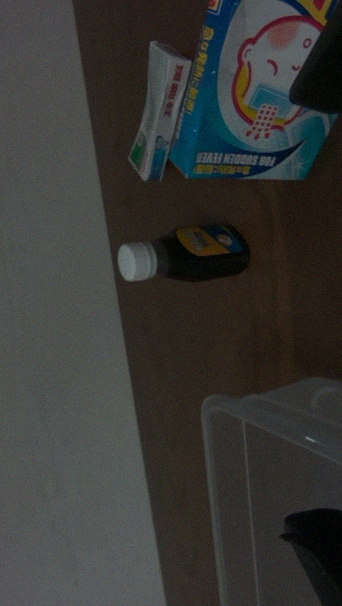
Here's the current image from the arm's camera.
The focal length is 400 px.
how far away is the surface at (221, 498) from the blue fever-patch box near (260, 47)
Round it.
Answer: approx. 29 cm
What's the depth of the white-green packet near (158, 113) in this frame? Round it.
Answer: approx. 39 cm
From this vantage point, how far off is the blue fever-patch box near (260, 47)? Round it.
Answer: approx. 21 cm
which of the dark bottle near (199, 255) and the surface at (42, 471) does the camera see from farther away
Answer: the surface at (42, 471)
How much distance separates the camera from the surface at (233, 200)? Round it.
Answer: approx. 36 cm
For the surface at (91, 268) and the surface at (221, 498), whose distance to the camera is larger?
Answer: the surface at (91, 268)
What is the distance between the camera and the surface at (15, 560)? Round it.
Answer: approx. 55 cm
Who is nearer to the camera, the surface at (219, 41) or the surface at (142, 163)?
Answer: the surface at (219, 41)
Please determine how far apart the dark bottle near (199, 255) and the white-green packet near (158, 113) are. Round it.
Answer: approx. 16 cm
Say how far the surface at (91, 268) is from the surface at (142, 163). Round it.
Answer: approx. 21 cm
